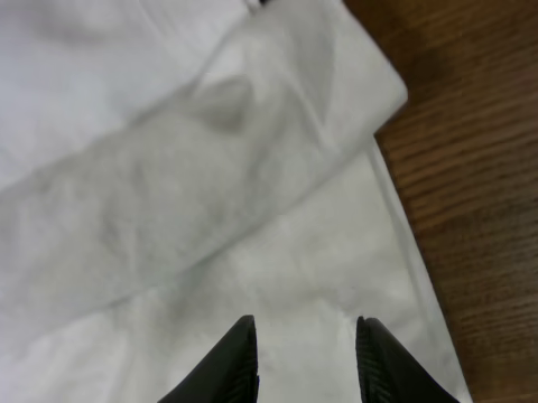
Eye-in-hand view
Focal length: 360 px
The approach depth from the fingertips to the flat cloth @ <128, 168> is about 4.8 cm.
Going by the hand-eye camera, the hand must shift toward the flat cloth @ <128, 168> up.
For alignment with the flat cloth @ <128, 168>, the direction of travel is left.
